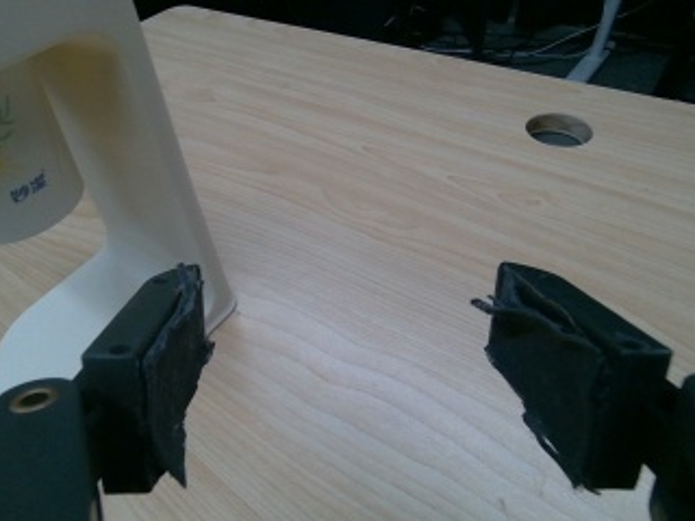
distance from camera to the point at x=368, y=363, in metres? 0.254
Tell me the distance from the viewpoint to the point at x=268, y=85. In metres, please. 0.473
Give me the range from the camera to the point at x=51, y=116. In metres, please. 0.173
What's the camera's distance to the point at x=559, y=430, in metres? 0.080
